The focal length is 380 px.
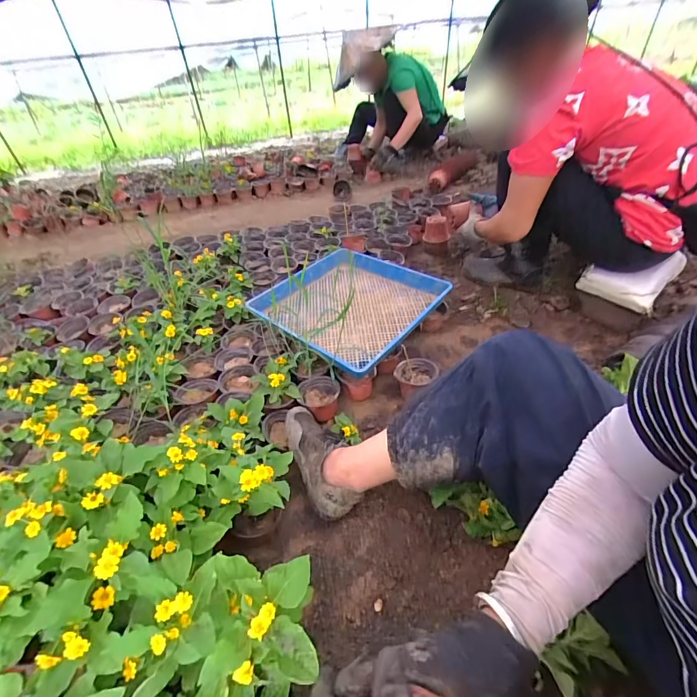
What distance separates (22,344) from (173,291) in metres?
0.436

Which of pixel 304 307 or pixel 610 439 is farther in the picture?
pixel 304 307

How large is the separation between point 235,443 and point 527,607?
0.487 meters

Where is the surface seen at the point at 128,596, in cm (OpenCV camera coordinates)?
(-27.6, 31.0, 46.9)

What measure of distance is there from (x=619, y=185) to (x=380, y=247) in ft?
2.385

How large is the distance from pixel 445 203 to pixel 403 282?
76.3cm

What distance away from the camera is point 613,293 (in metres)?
0.965

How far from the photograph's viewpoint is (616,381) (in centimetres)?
67.3

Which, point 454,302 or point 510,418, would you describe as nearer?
point 510,418

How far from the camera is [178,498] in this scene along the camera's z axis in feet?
1.814

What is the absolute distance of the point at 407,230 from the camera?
150.6cm

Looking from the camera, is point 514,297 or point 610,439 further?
point 514,297

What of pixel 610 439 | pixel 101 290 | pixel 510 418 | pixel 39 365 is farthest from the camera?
pixel 101 290

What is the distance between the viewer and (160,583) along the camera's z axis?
0.455 metres

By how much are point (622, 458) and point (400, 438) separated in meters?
0.314

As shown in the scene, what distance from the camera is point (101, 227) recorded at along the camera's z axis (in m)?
1.948

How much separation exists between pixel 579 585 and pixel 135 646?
48.2 cm

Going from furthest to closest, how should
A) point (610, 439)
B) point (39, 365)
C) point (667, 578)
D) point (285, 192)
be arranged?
point (285, 192) → point (39, 365) → point (610, 439) → point (667, 578)

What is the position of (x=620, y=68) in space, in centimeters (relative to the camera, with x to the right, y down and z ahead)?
(57.8, -59.5, 79.6)

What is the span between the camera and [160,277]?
1274mm

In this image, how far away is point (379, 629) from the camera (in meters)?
0.564

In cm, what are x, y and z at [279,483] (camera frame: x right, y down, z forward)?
(-10.8, 21.3, 58.9)

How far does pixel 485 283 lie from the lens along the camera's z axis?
3.882ft
